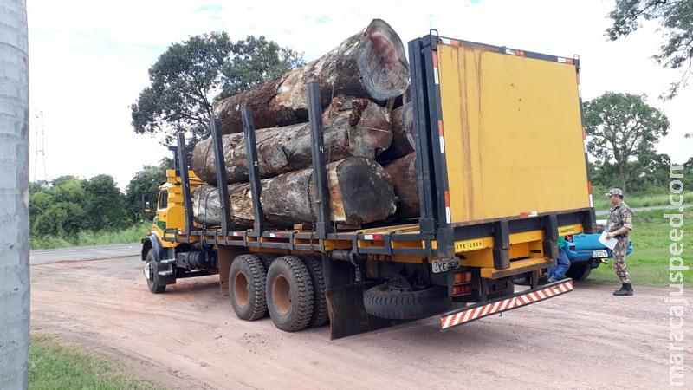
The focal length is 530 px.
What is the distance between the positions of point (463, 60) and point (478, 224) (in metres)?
1.63

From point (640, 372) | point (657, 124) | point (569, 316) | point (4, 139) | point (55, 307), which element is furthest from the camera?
point (657, 124)

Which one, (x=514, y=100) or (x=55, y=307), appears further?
(x=55, y=307)

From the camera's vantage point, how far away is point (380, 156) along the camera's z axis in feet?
23.3

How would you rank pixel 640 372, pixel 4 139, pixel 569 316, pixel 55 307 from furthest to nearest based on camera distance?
pixel 55 307, pixel 569 316, pixel 640 372, pixel 4 139

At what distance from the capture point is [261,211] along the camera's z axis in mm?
7652

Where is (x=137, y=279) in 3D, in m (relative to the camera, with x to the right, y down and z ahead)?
(-5.43, 2.19, 13.84)

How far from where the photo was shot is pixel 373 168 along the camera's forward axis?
6359 mm

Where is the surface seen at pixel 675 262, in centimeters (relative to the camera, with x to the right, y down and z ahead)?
(673, 137, 1091)

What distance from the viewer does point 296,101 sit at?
7.37 m

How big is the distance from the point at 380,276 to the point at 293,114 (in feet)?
8.91

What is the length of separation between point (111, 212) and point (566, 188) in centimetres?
3253

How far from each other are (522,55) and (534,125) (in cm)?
78

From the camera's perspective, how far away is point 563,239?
29.9 feet

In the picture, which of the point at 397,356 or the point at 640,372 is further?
the point at 397,356

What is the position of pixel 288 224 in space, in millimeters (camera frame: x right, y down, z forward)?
(-811, 409, 7504)

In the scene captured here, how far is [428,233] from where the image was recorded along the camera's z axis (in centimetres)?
501

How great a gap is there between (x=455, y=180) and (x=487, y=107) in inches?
36.9

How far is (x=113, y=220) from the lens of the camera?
1318 inches

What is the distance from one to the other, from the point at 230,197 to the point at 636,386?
6.08 m

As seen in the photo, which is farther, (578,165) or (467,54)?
(578,165)

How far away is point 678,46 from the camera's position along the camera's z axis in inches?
667

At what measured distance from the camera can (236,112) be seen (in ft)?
28.5
